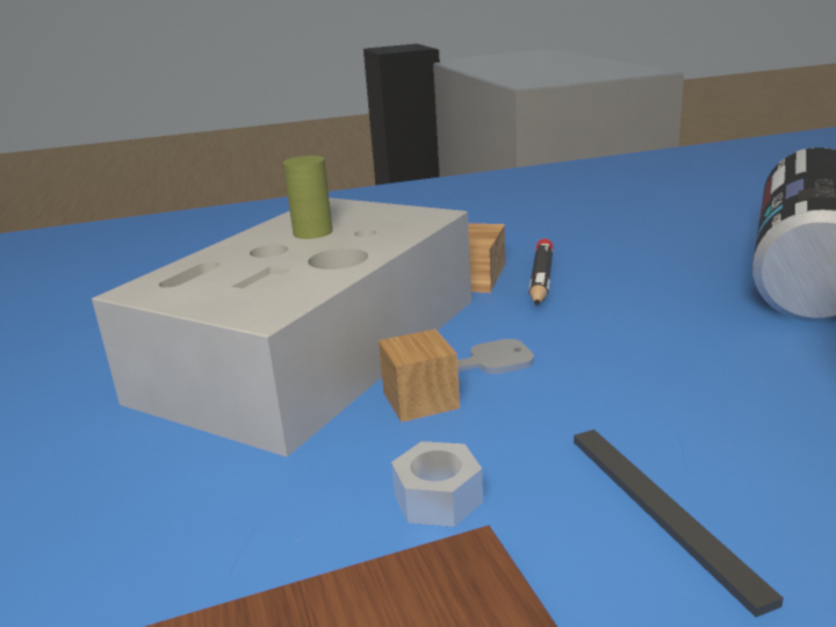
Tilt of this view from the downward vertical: 66 degrees
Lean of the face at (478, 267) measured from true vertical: 0 degrees
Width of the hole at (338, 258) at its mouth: 26 millimeters
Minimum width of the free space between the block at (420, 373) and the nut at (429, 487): 35 millimeters
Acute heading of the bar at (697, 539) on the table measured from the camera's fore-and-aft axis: 19 degrees
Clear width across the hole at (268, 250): 17 millimeters
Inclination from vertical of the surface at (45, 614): 90 degrees
